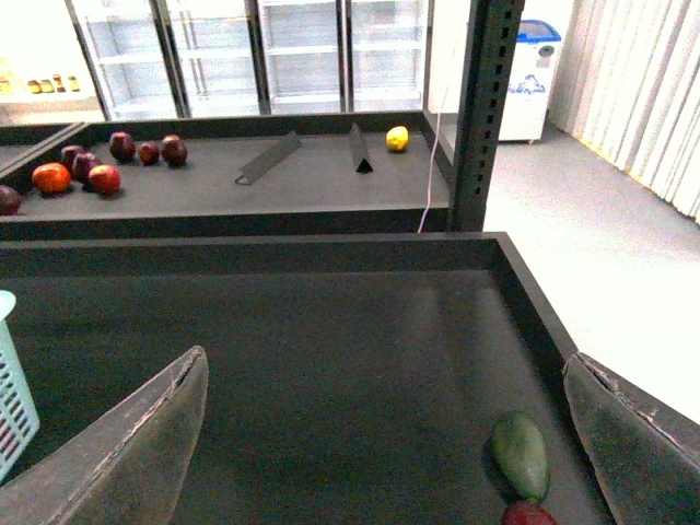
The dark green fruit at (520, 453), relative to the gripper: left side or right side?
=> Right.
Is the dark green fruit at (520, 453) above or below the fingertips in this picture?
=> Below.
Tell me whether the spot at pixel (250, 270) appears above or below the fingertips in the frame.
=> Above.
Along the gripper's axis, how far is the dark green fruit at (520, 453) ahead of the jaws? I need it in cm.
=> 22 centimetres.
